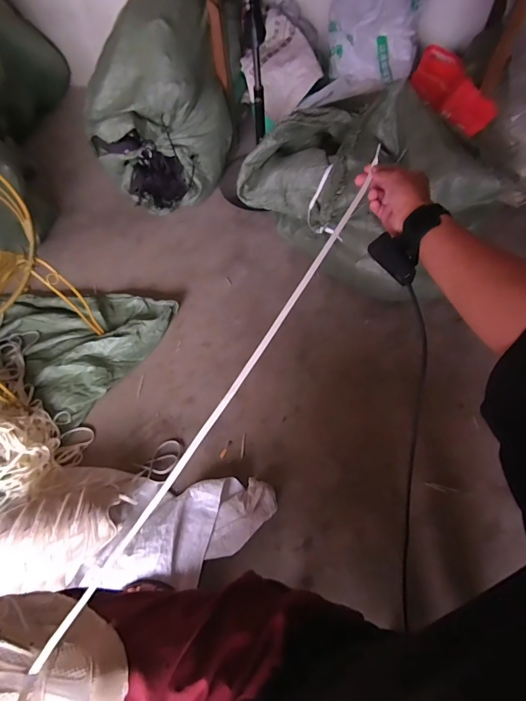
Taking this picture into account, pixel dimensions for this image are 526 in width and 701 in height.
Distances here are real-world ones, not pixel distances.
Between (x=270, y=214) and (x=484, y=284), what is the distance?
1.175 m

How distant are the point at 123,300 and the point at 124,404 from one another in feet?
1.301

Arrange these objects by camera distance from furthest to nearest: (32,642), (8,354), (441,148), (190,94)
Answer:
1. (190,94)
2. (8,354)
3. (441,148)
4. (32,642)

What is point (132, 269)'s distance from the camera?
1.408m

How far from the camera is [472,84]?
1.351m

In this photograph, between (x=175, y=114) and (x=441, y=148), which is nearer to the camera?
(x=441, y=148)

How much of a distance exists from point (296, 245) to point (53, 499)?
108.5 cm

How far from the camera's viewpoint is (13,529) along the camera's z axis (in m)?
0.783

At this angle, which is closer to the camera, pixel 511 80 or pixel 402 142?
pixel 402 142

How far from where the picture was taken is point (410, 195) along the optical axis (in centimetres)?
48.5

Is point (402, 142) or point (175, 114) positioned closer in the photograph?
point (402, 142)

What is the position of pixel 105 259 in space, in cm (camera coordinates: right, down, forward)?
(-61.5, -35.7, 142.8)

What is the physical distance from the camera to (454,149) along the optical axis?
3.283 feet

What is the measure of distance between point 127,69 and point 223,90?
1.252 feet

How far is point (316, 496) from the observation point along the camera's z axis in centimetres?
93.9

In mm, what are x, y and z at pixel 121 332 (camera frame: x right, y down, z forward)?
(-459, -60, 1185)

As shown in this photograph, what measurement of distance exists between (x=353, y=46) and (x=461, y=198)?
0.933 m

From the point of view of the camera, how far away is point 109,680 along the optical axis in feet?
1.205

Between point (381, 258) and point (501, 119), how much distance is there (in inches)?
53.43

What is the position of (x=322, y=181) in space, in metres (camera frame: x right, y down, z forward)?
(0.171, -0.488, 1.055)

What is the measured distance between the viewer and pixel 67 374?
1121 millimetres

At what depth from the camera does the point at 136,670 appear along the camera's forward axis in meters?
0.386

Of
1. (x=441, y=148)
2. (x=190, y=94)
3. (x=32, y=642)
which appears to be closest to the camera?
(x=32, y=642)
